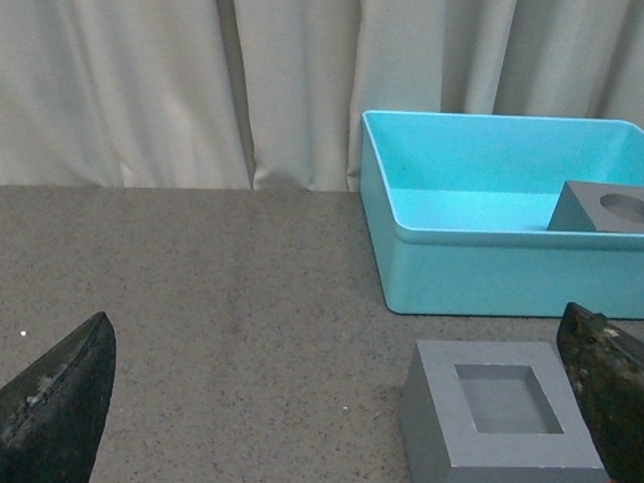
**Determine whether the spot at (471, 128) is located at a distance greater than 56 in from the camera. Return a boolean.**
False

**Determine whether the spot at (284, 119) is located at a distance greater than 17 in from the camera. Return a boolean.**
True

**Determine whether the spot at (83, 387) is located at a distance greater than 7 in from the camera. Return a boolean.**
False

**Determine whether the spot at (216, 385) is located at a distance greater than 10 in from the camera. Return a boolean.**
True

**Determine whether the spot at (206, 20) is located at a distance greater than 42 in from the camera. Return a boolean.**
False

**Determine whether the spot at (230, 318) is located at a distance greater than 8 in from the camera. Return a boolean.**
True

